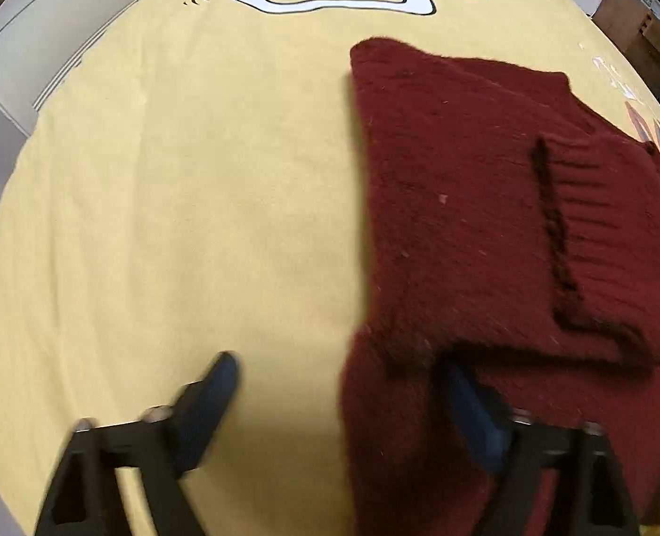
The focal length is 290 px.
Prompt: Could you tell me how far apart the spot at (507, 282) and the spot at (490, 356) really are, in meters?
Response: Roughly 0.027 meters in a straight line.

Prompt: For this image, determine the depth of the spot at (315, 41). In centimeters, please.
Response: The camera is 17.0 centimeters from the spot at (315, 41).

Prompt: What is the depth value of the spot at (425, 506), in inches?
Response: It's about 3.4 inches away.

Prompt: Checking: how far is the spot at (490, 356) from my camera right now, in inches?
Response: 3.5 inches.

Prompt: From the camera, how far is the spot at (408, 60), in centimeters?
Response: Maybe 11.4 centimeters.

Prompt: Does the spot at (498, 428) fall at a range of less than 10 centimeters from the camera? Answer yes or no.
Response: yes

